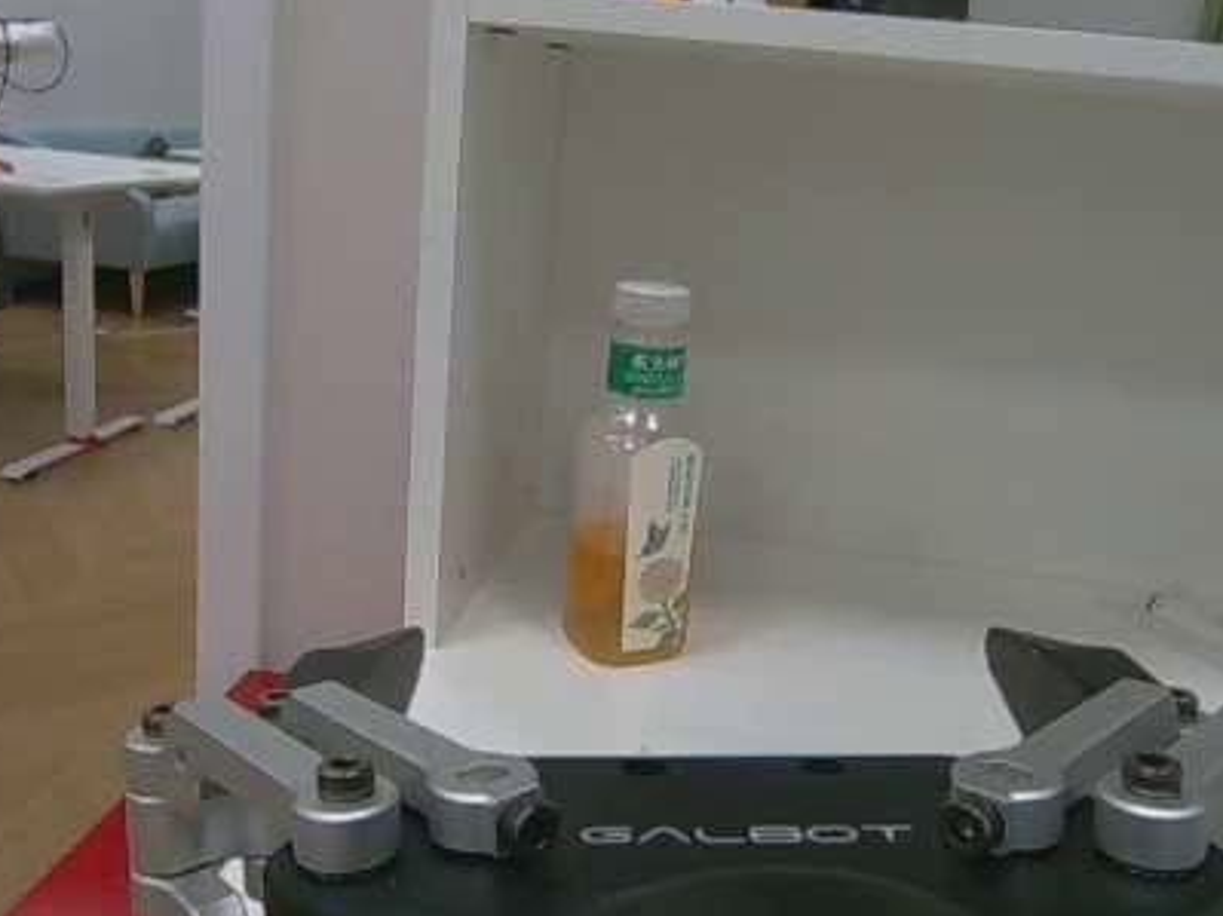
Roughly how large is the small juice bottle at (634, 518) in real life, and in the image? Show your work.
True size ≈ 20.2 cm
Opposite edges: (624, 661), (651, 282)
Apparent size = √((651 − 624)² + (661 − 282)²) = 380 px
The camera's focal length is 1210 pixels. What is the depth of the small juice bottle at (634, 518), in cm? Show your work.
Distance from the camera = focal length × true size / apparent size = 1210 × 20.2 / 380 = 64.3 cm
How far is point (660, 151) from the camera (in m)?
0.816
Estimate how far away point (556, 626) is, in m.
0.696
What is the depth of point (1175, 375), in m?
0.800
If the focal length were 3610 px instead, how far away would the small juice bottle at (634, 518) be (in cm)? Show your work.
Distance from the camera = focal length × true size / apparent size = 3610 × 20.2 / 380 = 191.9 cm
